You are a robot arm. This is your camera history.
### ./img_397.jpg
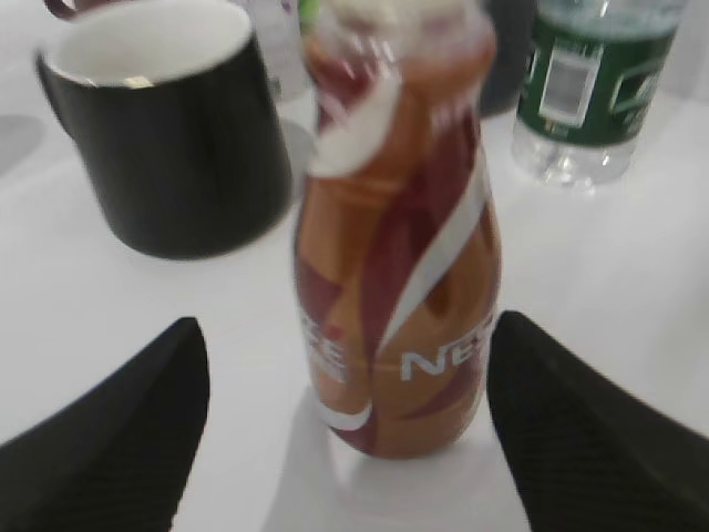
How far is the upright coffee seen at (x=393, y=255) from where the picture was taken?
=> About 11.2 cm.
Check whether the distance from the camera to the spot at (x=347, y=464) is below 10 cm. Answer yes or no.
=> No.
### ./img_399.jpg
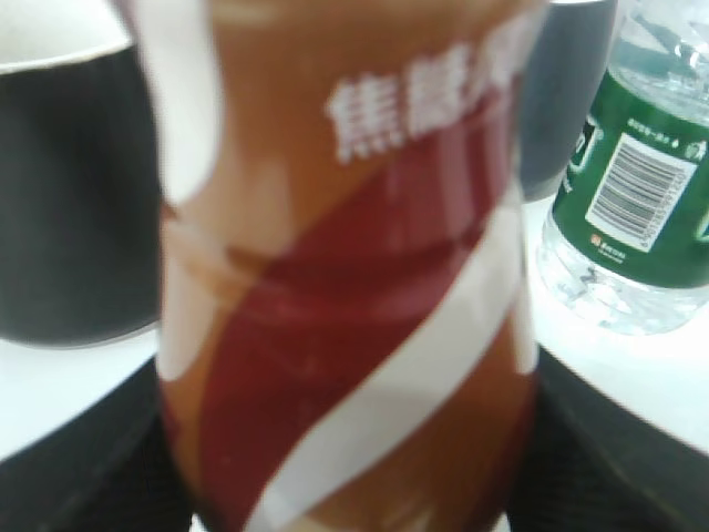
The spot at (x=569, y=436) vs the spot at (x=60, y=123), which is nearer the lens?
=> The spot at (x=569, y=436).
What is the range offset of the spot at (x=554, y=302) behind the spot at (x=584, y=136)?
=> About 2.6 cm.
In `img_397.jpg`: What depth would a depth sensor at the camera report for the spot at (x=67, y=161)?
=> About 29.5 cm.
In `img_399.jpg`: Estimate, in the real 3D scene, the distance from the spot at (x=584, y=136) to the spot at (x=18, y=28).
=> About 17.4 cm.
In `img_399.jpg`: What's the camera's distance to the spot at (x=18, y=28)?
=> About 16.9 cm.
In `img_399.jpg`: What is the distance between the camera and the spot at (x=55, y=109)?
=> About 11.8 cm.
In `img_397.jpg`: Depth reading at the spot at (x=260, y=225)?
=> About 24.3 cm.
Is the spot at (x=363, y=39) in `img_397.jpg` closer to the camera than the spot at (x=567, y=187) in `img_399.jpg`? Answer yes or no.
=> Yes.
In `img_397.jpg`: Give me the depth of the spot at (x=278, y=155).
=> About 24.7 cm.
